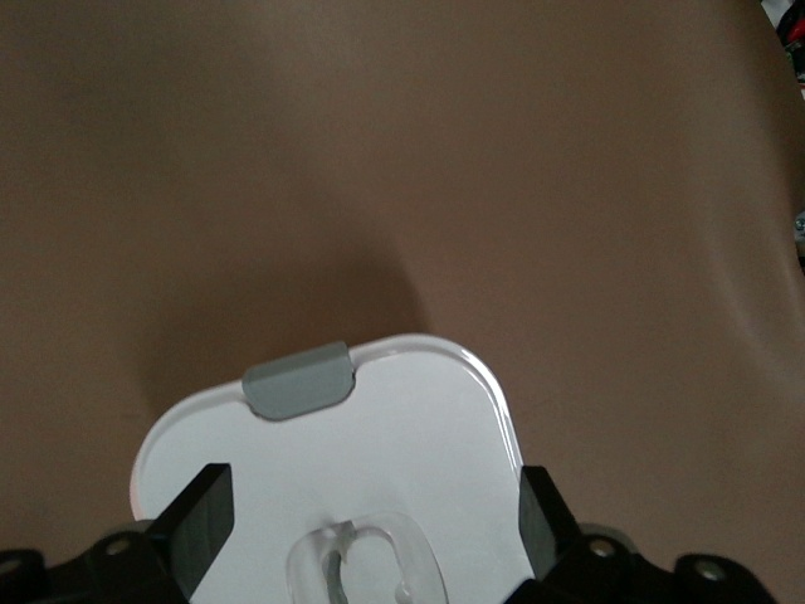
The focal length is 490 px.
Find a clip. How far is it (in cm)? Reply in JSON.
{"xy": [297, 381], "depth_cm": 28.6}
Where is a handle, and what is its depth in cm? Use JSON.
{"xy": [365, 566], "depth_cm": 31.1}
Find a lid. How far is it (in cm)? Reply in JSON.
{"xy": [403, 429], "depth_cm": 29.9}
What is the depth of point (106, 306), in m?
0.429
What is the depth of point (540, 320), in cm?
45.7
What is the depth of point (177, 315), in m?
0.434
